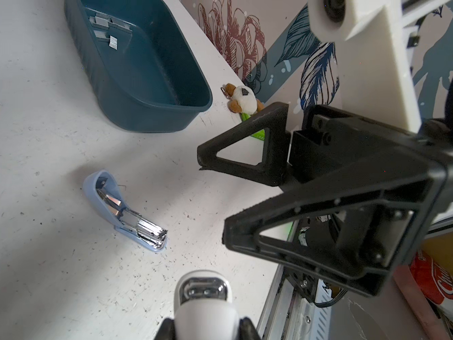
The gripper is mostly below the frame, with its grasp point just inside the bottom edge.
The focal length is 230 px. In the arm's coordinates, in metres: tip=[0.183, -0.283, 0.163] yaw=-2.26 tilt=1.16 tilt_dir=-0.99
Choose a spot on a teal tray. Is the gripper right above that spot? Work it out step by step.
Teal tray: at (121, 98)
Going straight down, the gripper lands at: (203, 330)
Error right in the picture ≈ -0.049 m
Error up in the picture ≈ 0.223 m
Picture right, in the arm's axes = (cos(yaw), sin(yaw)) = (cos(-2.26), sin(-2.26)) = (-0.636, -0.772)
Picture up, in the arm's axes = (-sin(yaw), cos(yaw)) = (0.772, -0.636)
Move = error right · picture right + error up · picture up = -0.049 · (-0.636, -0.772) + 0.223 · (0.772, -0.636) = (0.203, -0.104) m
Target = tip + move = (0.183, -0.283) + (0.203, -0.104) = (0.386, -0.387) m
Distance to move = √(0.203² + (-0.104)²) = 0.228 m
Lined up (within 0.02 m)? 0.228 ≥ 0.02, so no
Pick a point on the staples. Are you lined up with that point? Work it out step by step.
Staples: at (108, 26)
Going straight down, the gripper lands at: (203, 330)
Error right in the picture ≈ -0.095 m
Error up in the picture ≈ 0.410 m
Picture right, in the arm's axes = (cos(yaw), sin(yaw)) = (cos(-2.26), sin(-2.26)) = (-0.636, -0.772)
Picture up, in the arm's axes = (-sin(yaw), cos(yaw)) = (0.772, -0.636)
Move = error right · picture right + error up · picture up = -0.095 · (-0.636, -0.772) + 0.410 · (0.772, -0.636) = (0.377, -0.187) m
Target = tip + move = (0.183, -0.283) + (0.377, -0.187) = (0.560, -0.470) m
Distance to move = √(0.377² + (-0.187)²) = 0.421 m
Lined up (within 0.02 m)? 0.421 ≥ 0.02, so no
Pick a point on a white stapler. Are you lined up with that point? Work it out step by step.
White stapler: at (204, 337)
Going straight down, the gripper lands at: (203, 330)
Error right in the picture ≈ -0.011 m
Error up in the picture ≈ -0.004 m
Picture right, in the arm's axes = (cos(yaw), sin(yaw)) = (cos(-2.26), sin(-2.26)) = (-0.636, -0.772)
Picture up, in the arm's axes = (-sin(yaw), cos(yaw)) = (0.772, -0.636)
Move = error right · picture right + error up · picture up = -0.011 · (-0.636, -0.772) + (-0.004) · (0.772, -0.636) = (0.004, 0.011) m
Target = tip + move = (0.183, -0.283) + (0.004, 0.011) = (0.187, -0.272) m
Distance to move = √(0.004² + 0.011²) = 0.012 m
Lined up (within 0.02 m)? 0.012 < 0.02, so yes
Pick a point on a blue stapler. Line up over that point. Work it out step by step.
Blue stapler: at (124, 213)
Going straight down, the gripper lands at: (203, 330)
Error right in the picture ≈ -0.010 m
Error up in the picture ≈ 0.113 m
Picture right, in the arm's axes = (cos(yaw), sin(yaw)) = (cos(-2.26), sin(-2.26)) = (-0.636, -0.772)
Picture up, in the arm's axes = (-sin(yaw), cos(yaw)) = (0.772, -0.636)
Move = error right · picture right + error up · picture up = -0.010 · (-0.636, -0.772) + 0.113 · (0.772, -0.636) = (0.094, -0.064) m
Target = tip + move = (0.183, -0.283) + (0.094, -0.064) = (0.277, -0.347) m
Distance to move = √(0.094² + (-0.064)²) = 0.114 m
Lined up already (within 0.02 m)? 0.114 ≥ 0.02, so no
